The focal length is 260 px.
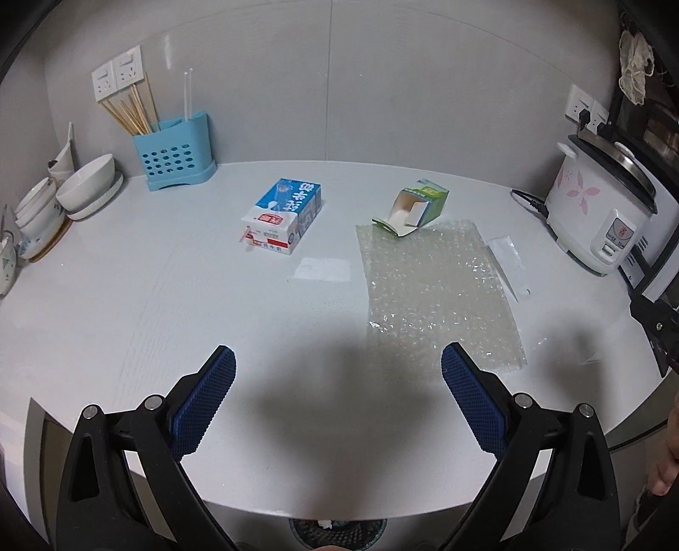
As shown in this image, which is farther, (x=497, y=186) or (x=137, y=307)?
(x=497, y=186)

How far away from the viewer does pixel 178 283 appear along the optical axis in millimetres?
279

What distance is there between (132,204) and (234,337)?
1.341ft

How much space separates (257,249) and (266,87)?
31.0 cm

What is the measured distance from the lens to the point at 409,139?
442 millimetres

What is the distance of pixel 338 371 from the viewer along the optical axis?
0.738 ft

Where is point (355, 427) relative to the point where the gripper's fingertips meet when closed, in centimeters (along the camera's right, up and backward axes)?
(1.5, -8.9, -6.1)

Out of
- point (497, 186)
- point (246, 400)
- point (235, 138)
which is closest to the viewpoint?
point (246, 400)

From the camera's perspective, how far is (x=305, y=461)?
171 mm

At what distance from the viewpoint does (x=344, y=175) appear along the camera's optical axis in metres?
0.451

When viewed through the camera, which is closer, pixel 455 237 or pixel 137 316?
pixel 137 316

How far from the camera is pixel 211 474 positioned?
0.152 metres

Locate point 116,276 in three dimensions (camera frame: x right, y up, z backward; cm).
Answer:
(-32.2, 0.3, -28.0)

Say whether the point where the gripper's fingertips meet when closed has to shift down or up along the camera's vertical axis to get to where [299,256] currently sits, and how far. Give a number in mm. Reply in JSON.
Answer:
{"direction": "up", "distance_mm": 62}

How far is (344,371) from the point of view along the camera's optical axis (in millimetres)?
225

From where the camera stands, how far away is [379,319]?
0.855 feet

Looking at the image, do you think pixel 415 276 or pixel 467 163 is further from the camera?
pixel 467 163

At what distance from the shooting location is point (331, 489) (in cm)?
15.6

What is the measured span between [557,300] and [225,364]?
1.368 ft

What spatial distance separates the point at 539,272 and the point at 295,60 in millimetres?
533

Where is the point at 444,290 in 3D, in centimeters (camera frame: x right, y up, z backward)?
(12.3, -1.4, -28.5)

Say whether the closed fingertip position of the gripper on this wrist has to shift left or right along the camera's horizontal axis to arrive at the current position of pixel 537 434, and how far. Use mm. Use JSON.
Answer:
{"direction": "right", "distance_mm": 57}

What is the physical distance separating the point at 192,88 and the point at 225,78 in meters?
0.073

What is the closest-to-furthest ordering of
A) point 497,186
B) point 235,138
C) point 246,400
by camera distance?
point 246,400, point 235,138, point 497,186

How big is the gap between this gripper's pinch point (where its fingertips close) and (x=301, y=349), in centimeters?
11.6

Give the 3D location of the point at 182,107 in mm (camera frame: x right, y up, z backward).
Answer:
(-310, 342, -371)

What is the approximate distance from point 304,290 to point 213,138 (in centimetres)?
40.0
